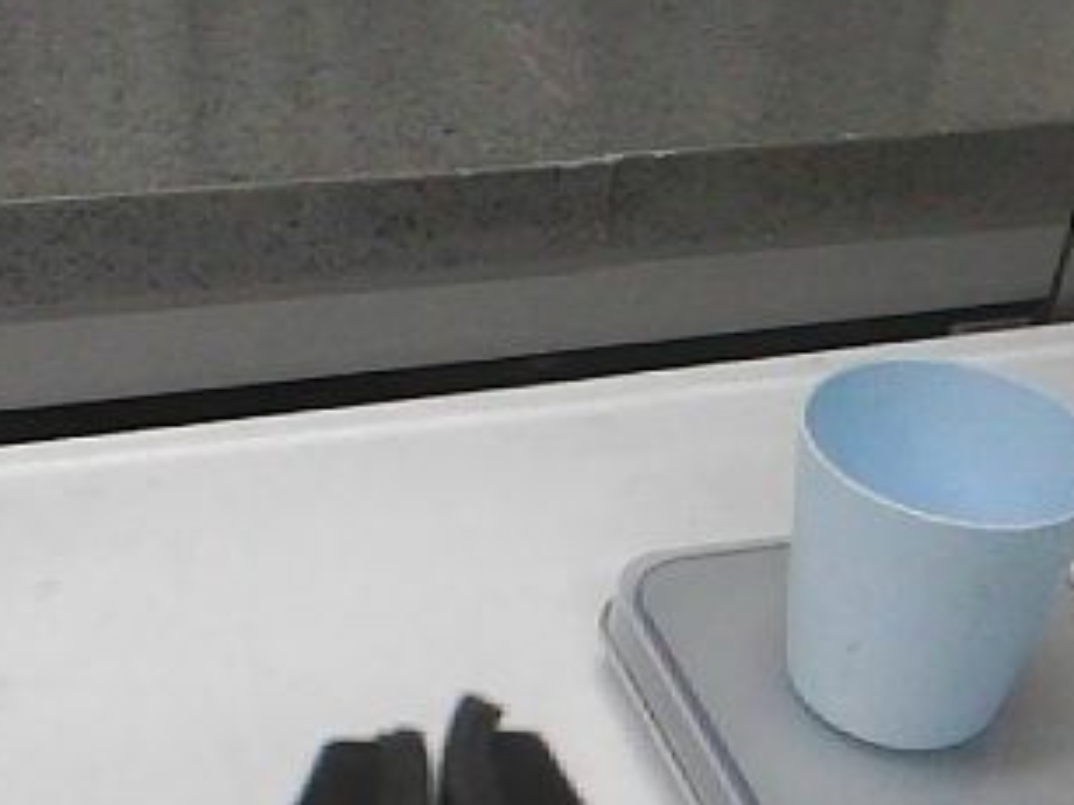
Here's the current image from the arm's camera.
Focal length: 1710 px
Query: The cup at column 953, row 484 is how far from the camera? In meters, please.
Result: roughly 0.455 meters
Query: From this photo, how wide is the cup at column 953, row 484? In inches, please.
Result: roughly 2.5 inches
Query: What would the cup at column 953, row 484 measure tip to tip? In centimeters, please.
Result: roughly 10.1 centimeters
